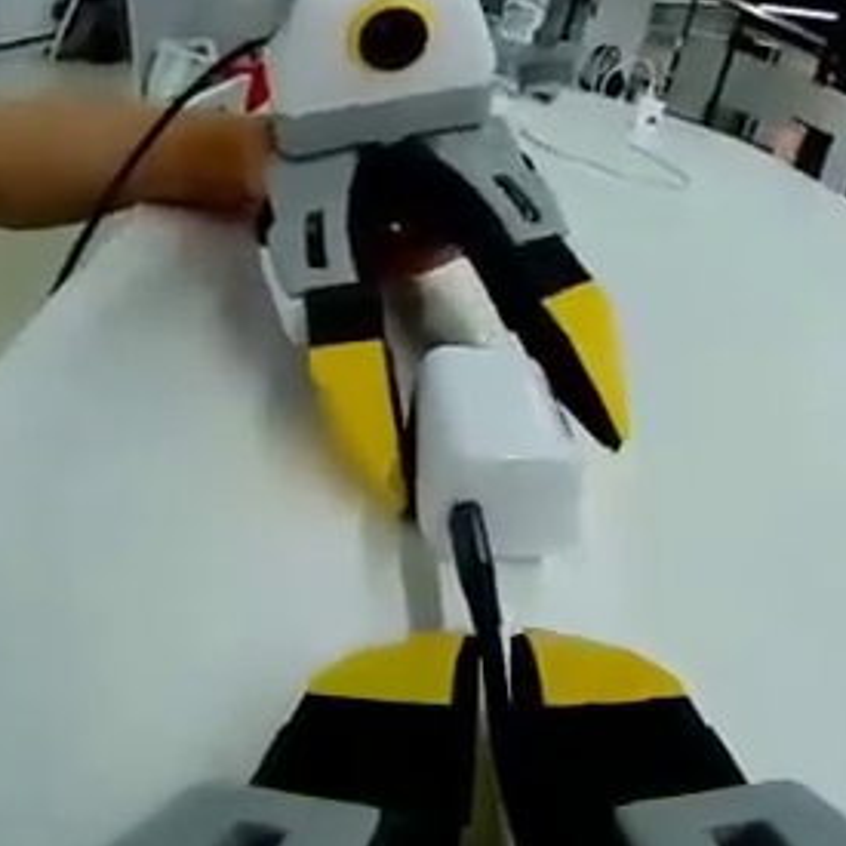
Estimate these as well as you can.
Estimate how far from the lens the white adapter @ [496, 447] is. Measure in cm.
Approximately 14.7 cm.
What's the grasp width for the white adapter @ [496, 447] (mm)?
Just about 38 mm.
